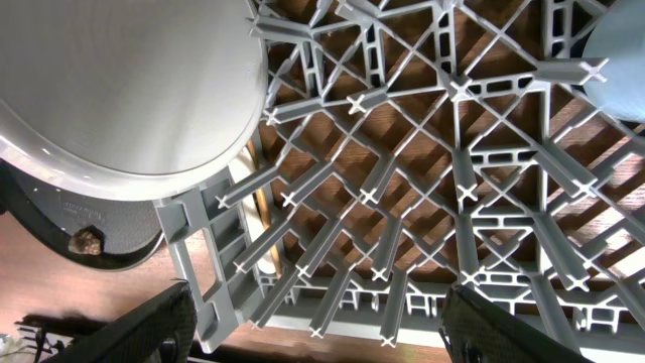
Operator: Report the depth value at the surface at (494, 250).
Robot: I'd estimate 25.2 cm.
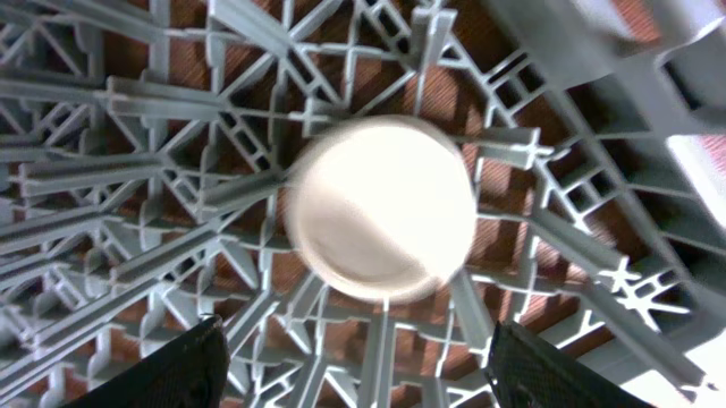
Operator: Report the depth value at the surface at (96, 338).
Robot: I'd estimate 25.2 cm.
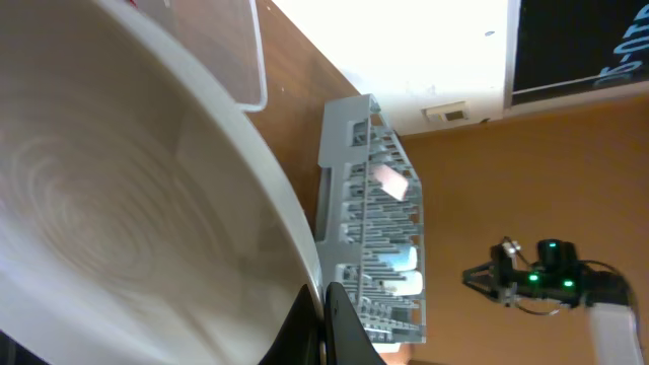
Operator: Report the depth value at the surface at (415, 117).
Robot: I'd estimate 107.8 cm.
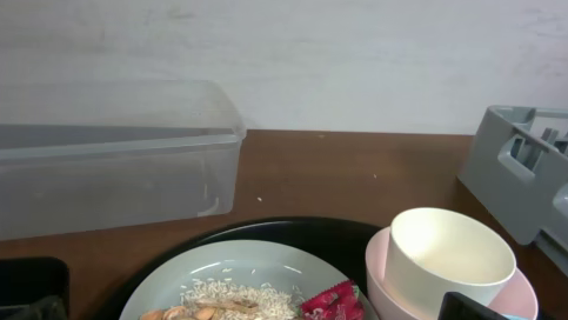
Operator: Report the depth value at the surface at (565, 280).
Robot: I'd estimate 37.9 cm.
